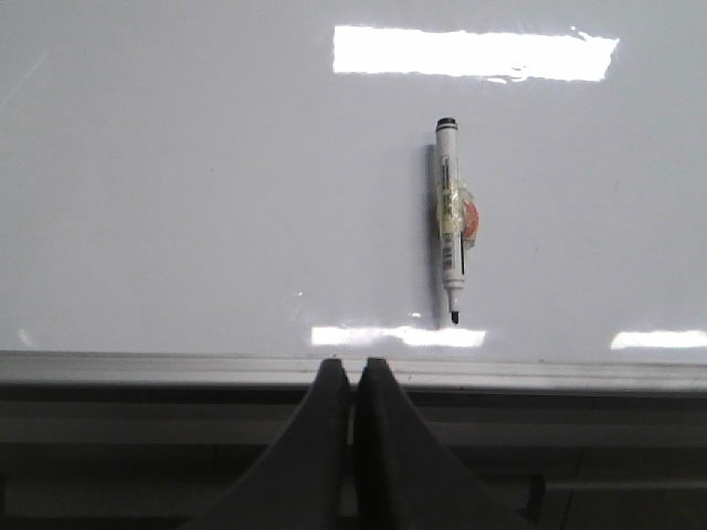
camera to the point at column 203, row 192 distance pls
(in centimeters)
36
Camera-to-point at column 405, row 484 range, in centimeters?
7
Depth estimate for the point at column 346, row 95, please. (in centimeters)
39
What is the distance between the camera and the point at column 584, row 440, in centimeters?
40
